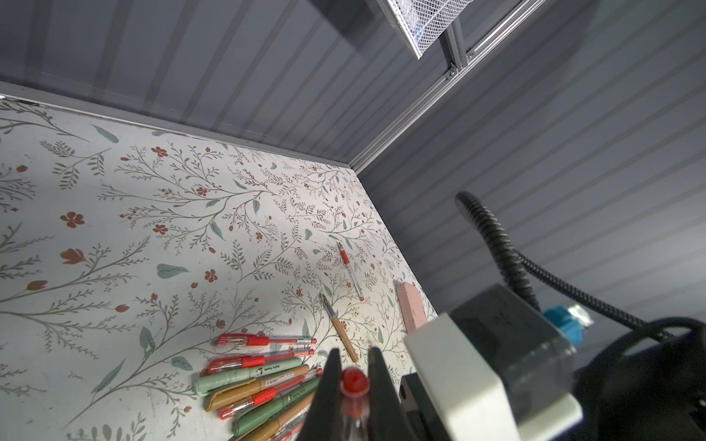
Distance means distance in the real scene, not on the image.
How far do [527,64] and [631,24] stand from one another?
0.651ft

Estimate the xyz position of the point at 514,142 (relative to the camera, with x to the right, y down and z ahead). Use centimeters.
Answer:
(45.7, -20.7, 70.0)

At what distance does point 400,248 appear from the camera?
2.924ft

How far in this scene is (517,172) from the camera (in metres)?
0.70

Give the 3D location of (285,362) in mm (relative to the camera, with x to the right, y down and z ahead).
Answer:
(-90, 179, 331)

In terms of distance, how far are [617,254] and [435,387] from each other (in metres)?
0.82

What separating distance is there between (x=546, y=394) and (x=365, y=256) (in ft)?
1.87

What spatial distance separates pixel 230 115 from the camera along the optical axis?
491mm

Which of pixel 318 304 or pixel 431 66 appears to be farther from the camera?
pixel 431 66

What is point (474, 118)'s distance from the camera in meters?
0.75

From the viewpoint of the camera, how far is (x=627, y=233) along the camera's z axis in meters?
0.59

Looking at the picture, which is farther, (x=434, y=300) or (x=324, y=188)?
(x=434, y=300)

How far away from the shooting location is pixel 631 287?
59.6cm

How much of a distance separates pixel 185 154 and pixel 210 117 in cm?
11.4

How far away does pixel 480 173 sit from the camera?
2.457ft

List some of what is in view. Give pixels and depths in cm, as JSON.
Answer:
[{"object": "cap", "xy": [354, 381], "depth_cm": 7.9}]

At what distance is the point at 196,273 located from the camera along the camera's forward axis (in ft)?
1.03

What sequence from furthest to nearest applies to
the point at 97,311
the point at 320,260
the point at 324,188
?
the point at 324,188 → the point at 320,260 → the point at 97,311
